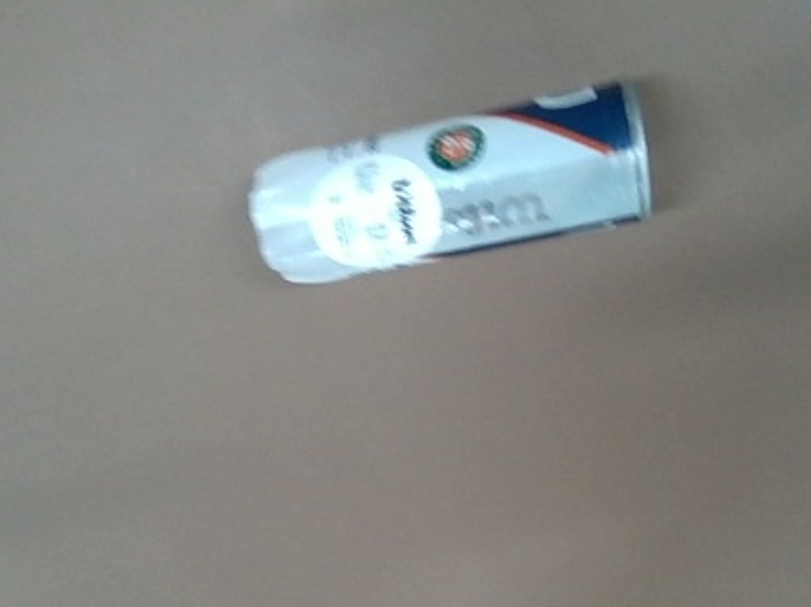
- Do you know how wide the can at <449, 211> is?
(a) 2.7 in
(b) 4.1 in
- a
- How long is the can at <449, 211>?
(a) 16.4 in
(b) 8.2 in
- b
